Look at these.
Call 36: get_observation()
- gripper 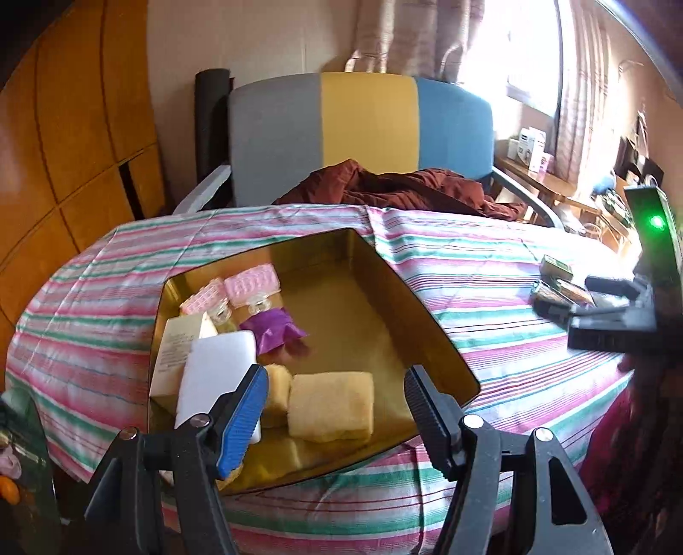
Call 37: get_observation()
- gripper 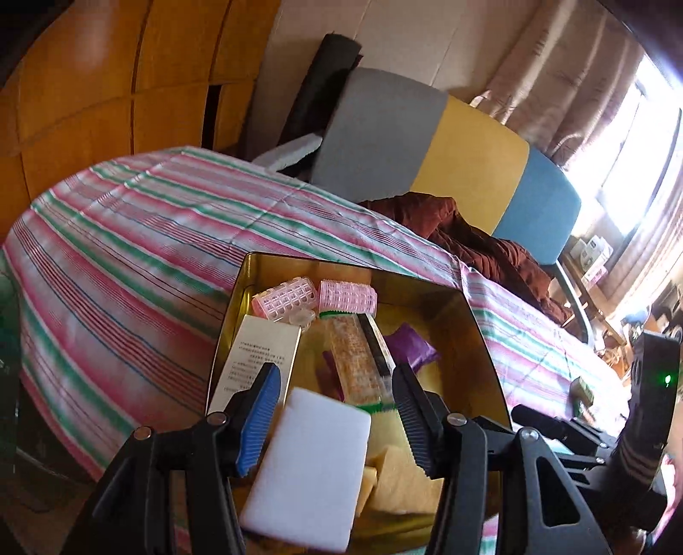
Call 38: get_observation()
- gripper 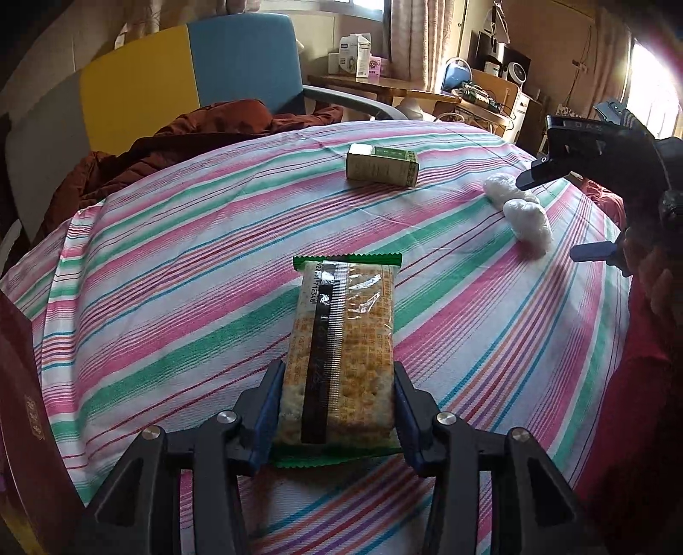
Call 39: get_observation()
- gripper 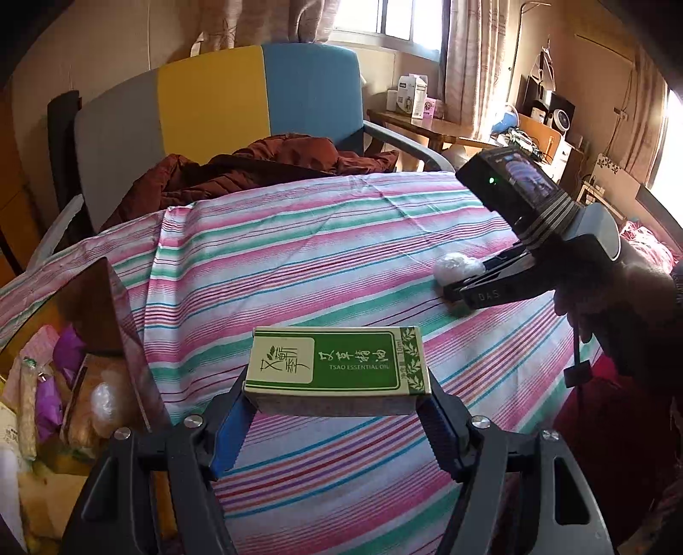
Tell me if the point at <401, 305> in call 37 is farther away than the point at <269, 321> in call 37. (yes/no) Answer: Yes
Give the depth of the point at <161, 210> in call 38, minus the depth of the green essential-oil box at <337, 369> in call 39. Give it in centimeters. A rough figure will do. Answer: 11 centimeters
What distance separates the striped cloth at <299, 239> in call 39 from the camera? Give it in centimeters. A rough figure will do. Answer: 32 centimeters
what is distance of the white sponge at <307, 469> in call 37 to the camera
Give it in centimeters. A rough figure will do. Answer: 12 centimeters
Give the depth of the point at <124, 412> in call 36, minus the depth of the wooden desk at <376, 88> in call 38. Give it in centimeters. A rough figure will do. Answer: -49 centimeters
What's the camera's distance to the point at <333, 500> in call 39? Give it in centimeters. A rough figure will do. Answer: 13 centimeters
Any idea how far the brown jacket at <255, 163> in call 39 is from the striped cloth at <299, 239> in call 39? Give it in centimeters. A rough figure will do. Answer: 29 centimeters
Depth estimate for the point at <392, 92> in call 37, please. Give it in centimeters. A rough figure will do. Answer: 74 centimeters
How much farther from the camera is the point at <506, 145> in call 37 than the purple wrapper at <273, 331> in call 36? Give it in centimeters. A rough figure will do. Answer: 46 centimeters
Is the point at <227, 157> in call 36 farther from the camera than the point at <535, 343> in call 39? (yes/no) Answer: Yes
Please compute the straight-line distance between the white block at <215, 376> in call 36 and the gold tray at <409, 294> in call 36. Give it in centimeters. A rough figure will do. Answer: 21 centimeters
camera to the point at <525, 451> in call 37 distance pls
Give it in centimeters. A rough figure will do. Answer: 5 centimeters
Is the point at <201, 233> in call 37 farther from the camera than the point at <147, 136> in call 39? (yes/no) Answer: No
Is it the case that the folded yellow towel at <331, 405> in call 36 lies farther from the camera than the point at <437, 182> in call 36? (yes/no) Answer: No
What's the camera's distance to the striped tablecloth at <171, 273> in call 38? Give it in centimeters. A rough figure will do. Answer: 16 centimeters
